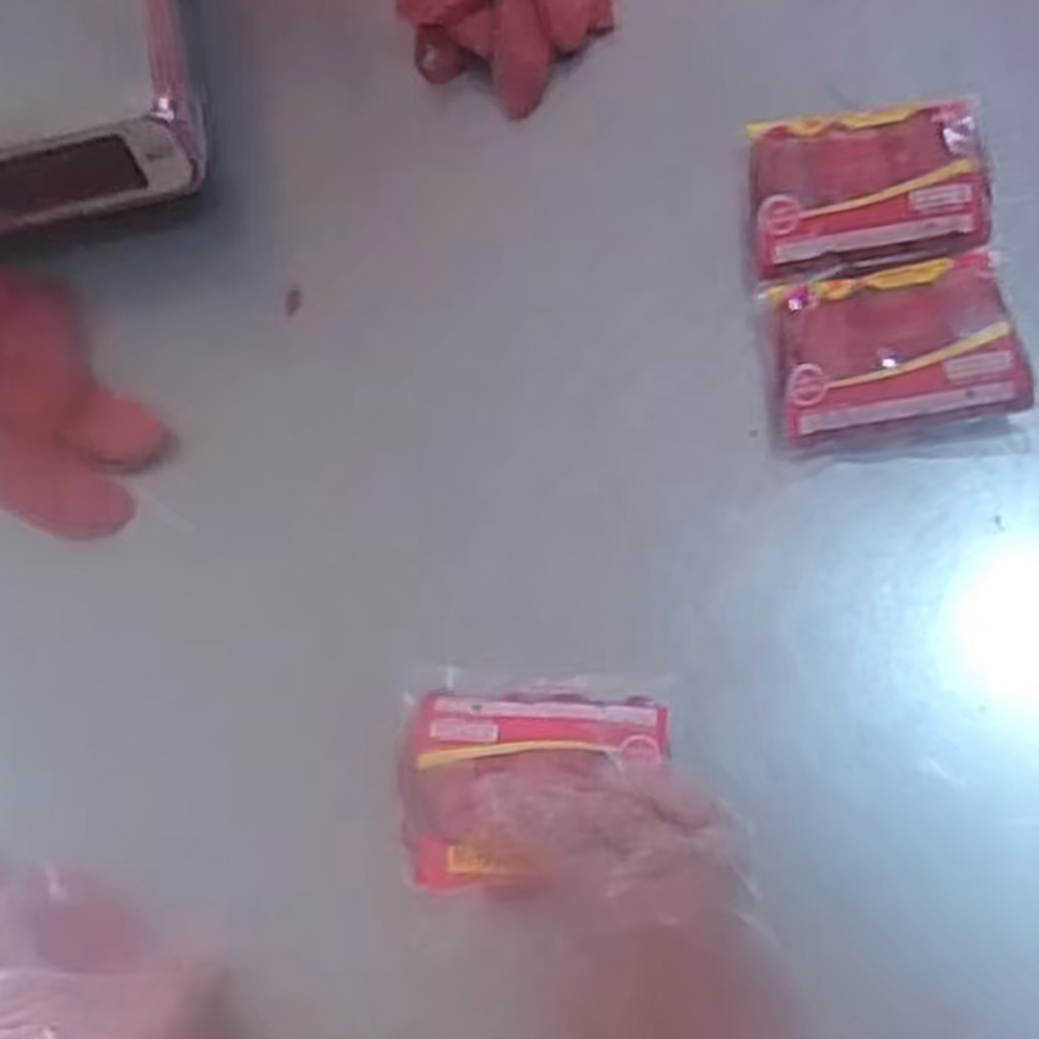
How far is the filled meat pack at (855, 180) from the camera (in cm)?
67.5
